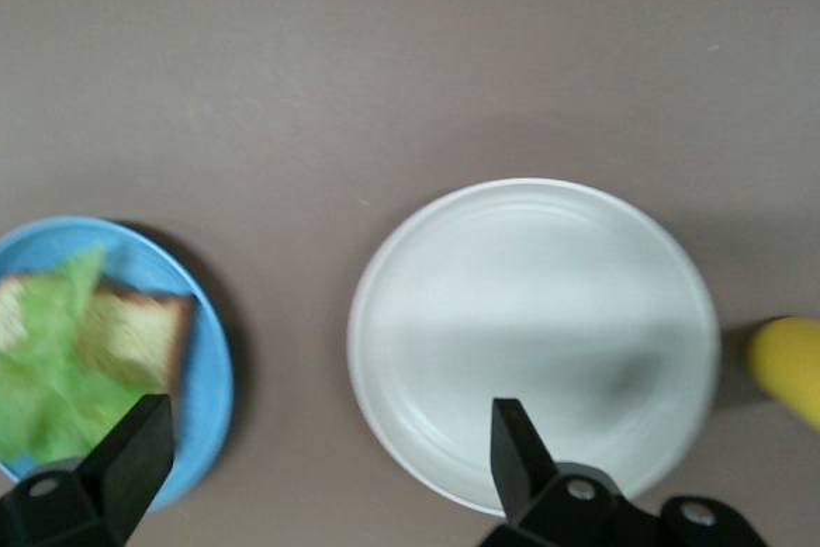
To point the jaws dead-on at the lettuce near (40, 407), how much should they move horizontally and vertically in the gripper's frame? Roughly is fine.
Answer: 19 cm to the left, 8 cm down.
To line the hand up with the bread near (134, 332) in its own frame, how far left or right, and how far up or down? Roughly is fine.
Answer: 14 cm to the left, 4 cm down.
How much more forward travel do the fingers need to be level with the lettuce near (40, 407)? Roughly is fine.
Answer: Approx. 16 cm.
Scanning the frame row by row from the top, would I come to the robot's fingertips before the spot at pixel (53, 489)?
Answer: Yes.
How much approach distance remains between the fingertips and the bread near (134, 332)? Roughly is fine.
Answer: Approx. 17 cm.
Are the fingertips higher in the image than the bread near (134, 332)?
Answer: No.
